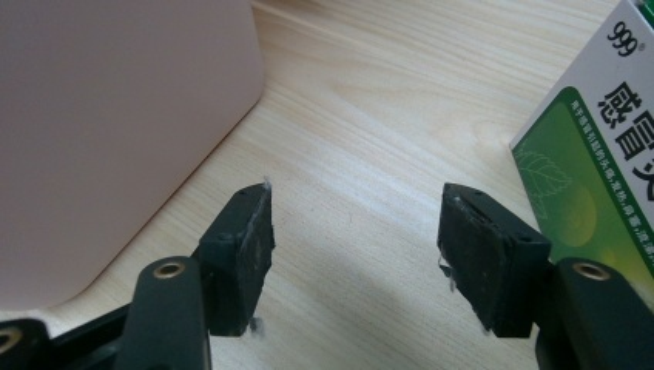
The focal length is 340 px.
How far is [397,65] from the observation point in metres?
0.19

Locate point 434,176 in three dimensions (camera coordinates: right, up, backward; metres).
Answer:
(0.049, 0.004, -0.153)

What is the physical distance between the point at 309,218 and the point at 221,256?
0.08 m

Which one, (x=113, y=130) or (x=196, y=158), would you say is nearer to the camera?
(x=113, y=130)

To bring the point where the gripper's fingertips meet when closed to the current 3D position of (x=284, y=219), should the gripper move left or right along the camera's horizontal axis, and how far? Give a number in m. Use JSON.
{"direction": "left", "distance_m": 0.027}

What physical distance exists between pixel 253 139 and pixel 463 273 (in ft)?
0.38

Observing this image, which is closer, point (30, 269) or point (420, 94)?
point (30, 269)

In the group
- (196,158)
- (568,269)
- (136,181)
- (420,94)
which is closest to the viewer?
(568,269)

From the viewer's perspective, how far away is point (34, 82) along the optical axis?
0.276 ft

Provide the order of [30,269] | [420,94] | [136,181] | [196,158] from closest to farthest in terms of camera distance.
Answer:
[30,269], [136,181], [196,158], [420,94]

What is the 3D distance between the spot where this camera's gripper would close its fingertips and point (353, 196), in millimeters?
37

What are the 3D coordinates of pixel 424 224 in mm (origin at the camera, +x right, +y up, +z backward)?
(42, -17, -143)

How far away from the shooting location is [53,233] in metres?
0.11

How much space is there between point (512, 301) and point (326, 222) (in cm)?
8.3

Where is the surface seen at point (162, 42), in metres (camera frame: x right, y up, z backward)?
(-0.054, 0.047, -0.111)

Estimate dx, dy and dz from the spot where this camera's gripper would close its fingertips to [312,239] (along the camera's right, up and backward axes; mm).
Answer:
(-15, -17, -28)

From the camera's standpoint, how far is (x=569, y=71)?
0.12m

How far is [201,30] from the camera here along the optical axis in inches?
4.81

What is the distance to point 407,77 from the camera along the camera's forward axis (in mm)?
183

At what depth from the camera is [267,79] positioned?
0.18m

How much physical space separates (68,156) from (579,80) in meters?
0.17

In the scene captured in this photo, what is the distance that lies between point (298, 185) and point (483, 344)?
0.314 ft

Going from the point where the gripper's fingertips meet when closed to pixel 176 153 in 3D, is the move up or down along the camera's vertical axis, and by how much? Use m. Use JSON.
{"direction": "up", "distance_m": 0.020}

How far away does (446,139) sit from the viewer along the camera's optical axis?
0.16m

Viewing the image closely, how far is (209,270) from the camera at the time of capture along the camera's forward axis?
70 mm

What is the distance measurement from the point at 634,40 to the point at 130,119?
156 millimetres

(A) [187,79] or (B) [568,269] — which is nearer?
(B) [568,269]
